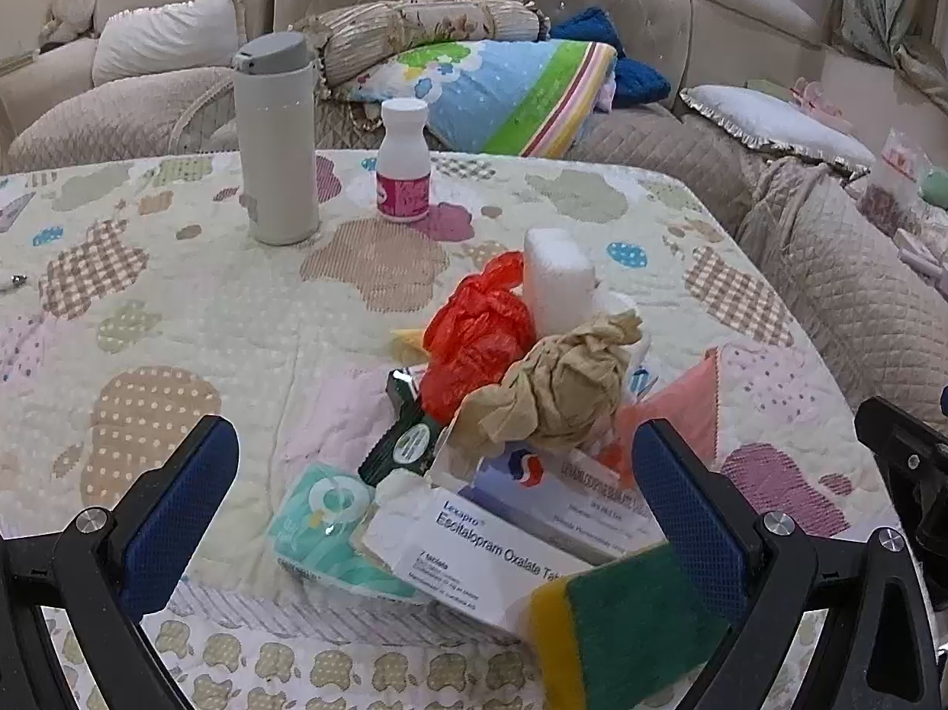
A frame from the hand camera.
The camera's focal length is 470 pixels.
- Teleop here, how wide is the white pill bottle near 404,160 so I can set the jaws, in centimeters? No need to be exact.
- Roughly 5 centimeters.
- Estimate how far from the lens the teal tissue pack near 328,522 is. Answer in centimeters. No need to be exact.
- Approximately 19 centimeters.
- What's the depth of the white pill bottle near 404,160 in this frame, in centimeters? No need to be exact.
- Depth: 39 centimeters.
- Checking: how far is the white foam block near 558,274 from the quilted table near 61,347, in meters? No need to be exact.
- The distance is about 0.35 meters.
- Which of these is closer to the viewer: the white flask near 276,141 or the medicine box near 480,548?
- The closer one is the medicine box.
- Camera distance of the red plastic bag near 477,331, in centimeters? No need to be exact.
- I'd say 24 centimeters.
